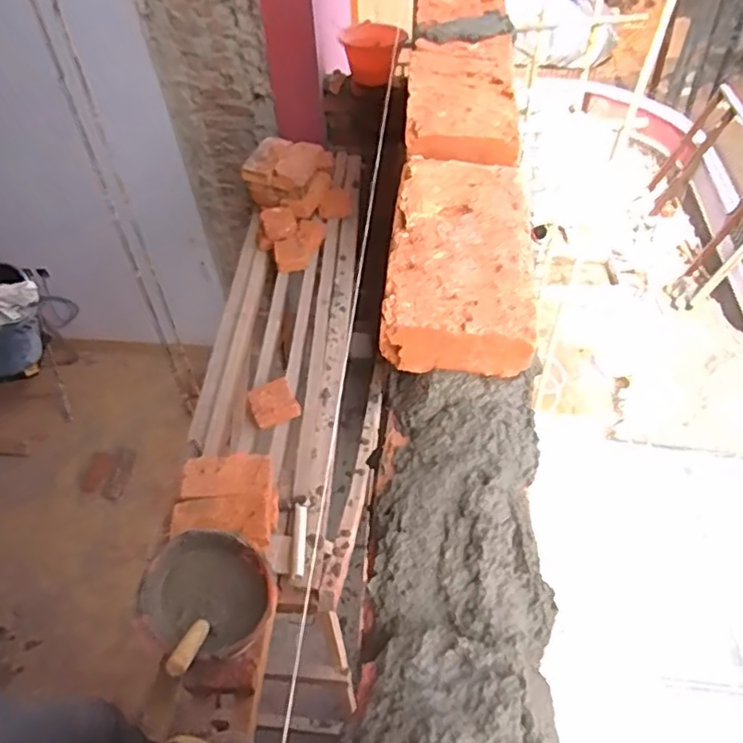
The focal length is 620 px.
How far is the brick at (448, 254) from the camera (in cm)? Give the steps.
Opposite edges: (457, 161), (457, 372)
Actual size ≈ 15.9 cm
Size in the image = 372 - 161 = 211 px
Distance from the camera = focal length × actual size / size in the image = 620 × 15.9 / 211 = 46.7 cm
